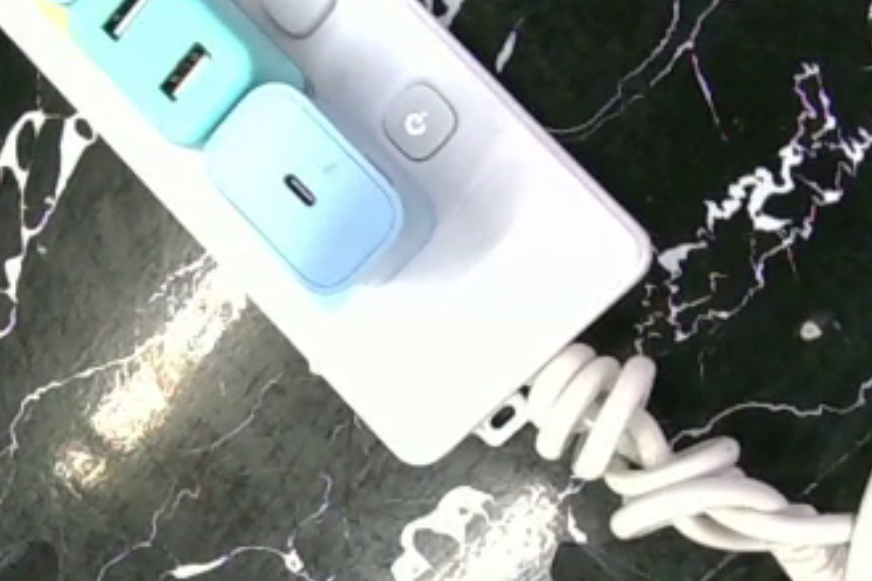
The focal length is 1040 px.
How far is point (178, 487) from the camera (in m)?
0.309
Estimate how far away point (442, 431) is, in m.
0.253
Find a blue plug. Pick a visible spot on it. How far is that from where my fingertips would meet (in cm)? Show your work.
Where the fingertips would meet: at (299, 566), depth ≈ 14.9 cm
Blue plug: at (339, 223), depth ≈ 20.7 cm
Ahead = object depth - fingertip depth = 20.7 - 14.9 = 5.8 cm
Right of the fingertips ≈ 0.7 cm
Down from the fingertips ≈ -6.1 cm
Distance = √(ahead² + right² + down²) = √(5.8² + 0.7² + (-6.1)²) = 8.4 cm
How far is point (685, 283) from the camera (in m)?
0.258
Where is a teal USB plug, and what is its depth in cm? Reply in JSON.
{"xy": [157, 25], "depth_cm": 21.0}
